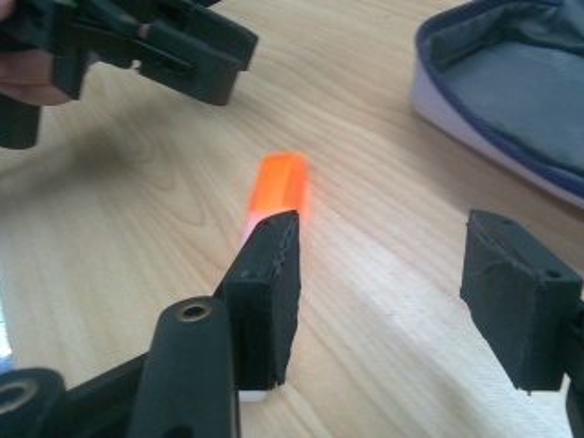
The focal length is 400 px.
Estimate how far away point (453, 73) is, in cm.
22.6
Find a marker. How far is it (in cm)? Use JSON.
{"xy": [278, 192], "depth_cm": 18.8}
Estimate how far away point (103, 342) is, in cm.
17.0
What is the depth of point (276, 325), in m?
0.07
